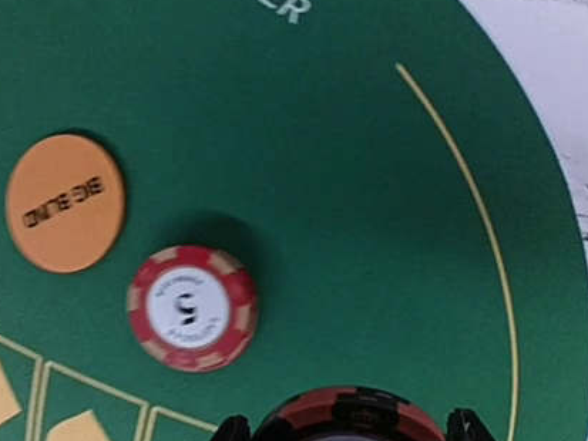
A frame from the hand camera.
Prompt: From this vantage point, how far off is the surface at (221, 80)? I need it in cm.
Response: 16.4 cm

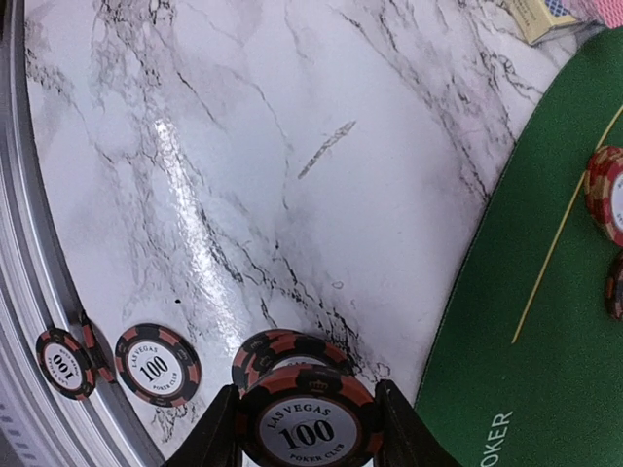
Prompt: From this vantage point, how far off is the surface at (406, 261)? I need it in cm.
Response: 11.9 cm

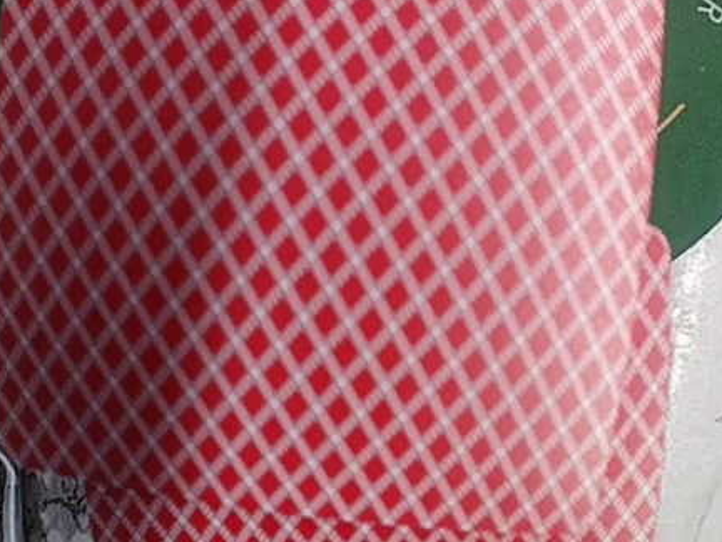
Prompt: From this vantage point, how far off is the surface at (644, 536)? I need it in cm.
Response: 5.2 cm

